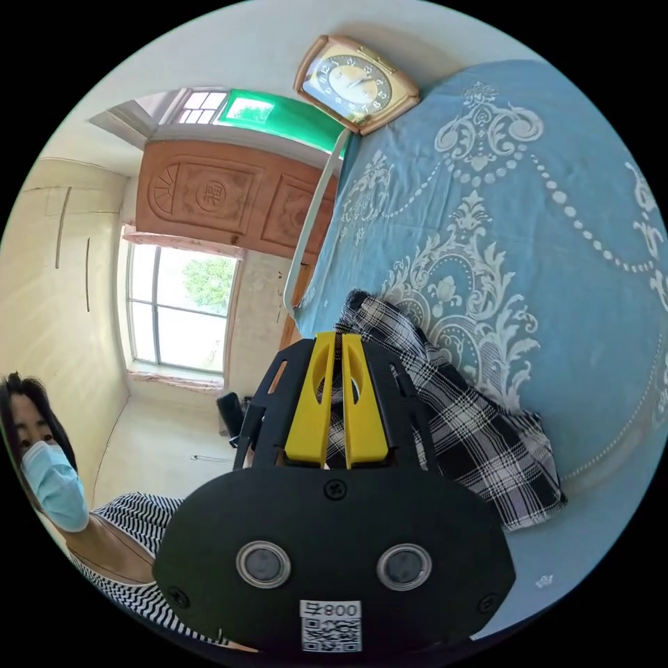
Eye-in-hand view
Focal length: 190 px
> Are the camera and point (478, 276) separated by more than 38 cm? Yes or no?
No
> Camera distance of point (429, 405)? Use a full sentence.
Looking through the camera, point (429, 405) is about 19.1 cm away.
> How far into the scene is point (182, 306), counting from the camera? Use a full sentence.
Along the camera's viewing axis, point (182, 306) is 216.6 cm out.
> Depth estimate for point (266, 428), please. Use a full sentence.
Point (266, 428) has a depth from the camera of 6.5 cm.
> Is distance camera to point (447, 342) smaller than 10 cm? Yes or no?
No
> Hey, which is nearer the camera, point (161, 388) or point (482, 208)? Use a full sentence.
Looking at point (161, 388) and point (482, 208), what sits nearer the lens is point (482, 208).
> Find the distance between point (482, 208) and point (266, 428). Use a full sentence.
Between point (482, 208) and point (266, 428), the distance is 28.2 cm.
